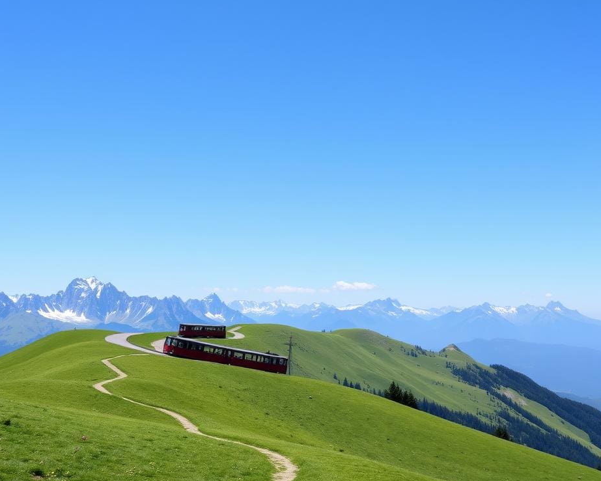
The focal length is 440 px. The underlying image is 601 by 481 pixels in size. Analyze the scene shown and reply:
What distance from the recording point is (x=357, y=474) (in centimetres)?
3431

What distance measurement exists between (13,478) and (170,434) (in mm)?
16031

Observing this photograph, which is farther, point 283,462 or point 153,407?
point 153,407

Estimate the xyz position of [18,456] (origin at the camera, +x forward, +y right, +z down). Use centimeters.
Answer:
(2405, -1541, 1186)

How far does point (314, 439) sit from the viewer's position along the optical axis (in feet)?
194

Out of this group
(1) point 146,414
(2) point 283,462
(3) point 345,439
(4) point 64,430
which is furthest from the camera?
(3) point 345,439

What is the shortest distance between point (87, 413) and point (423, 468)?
1741 inches

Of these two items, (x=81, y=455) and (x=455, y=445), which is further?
(x=455, y=445)

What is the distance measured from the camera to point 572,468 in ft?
246

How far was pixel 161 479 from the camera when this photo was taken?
2642 centimetres

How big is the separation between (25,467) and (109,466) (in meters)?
4.70

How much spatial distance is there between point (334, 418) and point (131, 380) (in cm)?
3209

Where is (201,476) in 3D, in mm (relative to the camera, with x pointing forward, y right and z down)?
(28346, -6380, 15241)

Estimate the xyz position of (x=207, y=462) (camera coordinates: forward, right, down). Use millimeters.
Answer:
(31076, -6579, 15739)

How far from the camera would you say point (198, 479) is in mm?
27644

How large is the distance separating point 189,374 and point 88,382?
1791 centimetres

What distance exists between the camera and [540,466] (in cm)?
7110

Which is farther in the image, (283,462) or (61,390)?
(61,390)

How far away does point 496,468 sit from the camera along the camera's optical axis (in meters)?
66.3

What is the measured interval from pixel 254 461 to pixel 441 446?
4734 cm

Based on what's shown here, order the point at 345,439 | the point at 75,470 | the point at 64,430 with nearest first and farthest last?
the point at 75,470
the point at 64,430
the point at 345,439

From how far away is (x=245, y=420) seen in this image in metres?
57.7

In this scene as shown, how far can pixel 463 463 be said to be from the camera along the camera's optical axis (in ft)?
216
